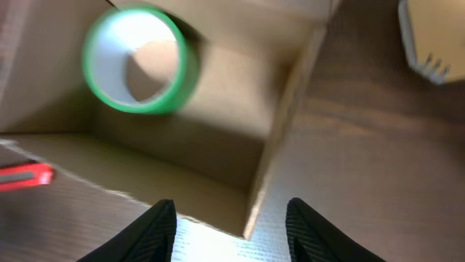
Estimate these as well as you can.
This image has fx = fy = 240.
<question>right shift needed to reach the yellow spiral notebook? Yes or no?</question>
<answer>yes</answer>
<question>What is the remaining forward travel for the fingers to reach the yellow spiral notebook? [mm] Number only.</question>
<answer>142</answer>
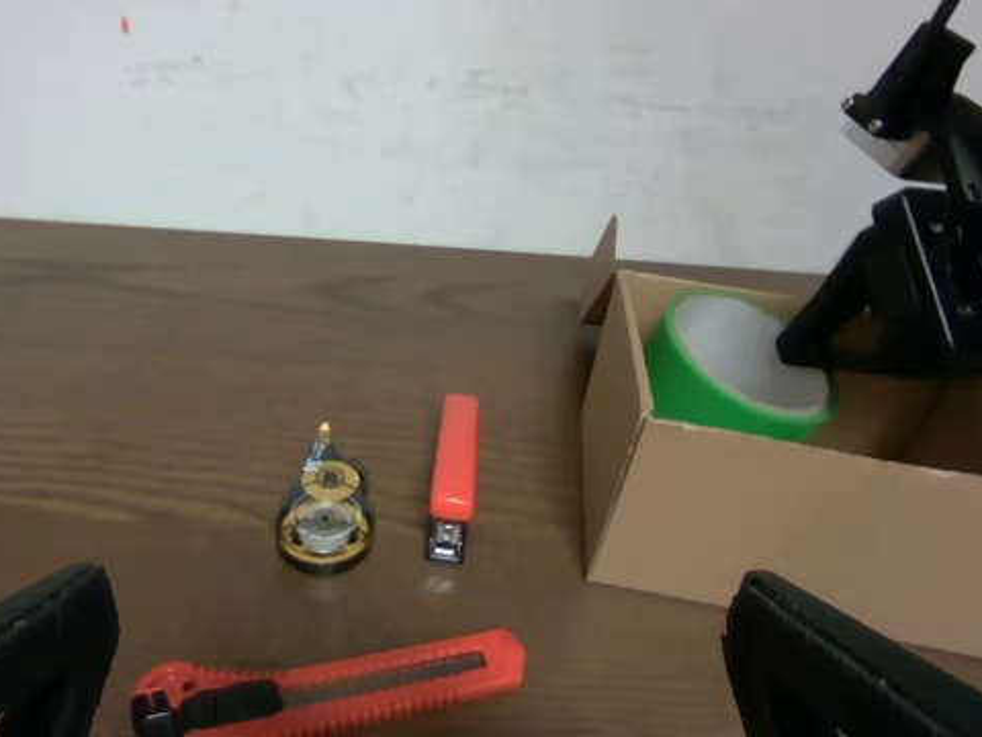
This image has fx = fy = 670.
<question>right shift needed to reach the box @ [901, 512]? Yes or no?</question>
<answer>yes</answer>
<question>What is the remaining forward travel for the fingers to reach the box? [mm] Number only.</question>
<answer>131</answer>
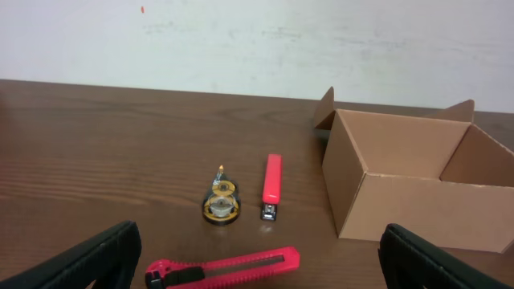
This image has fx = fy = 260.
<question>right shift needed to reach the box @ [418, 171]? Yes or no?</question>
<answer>yes</answer>
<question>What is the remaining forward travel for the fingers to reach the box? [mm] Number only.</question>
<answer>270</answer>
